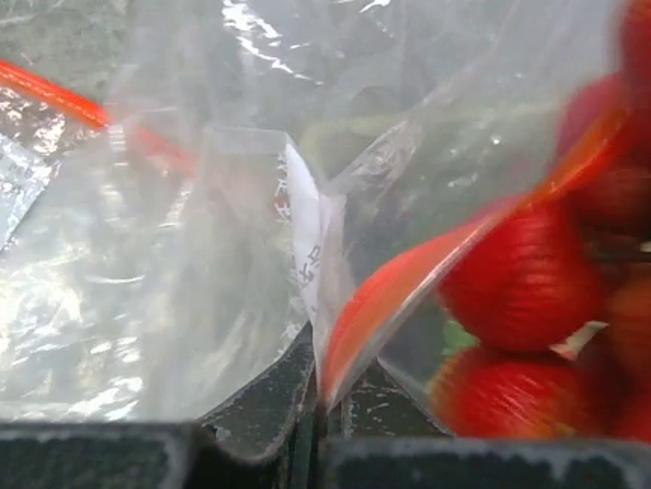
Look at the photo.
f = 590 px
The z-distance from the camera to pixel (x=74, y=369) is 292 mm.
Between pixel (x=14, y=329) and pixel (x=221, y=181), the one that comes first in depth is pixel (x=14, y=329).
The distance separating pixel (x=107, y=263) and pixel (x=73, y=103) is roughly 92 mm.
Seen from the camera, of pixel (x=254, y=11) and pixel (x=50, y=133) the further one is pixel (x=254, y=11).
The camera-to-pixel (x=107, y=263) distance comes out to 312 mm.
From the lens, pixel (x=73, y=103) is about 331 mm away.
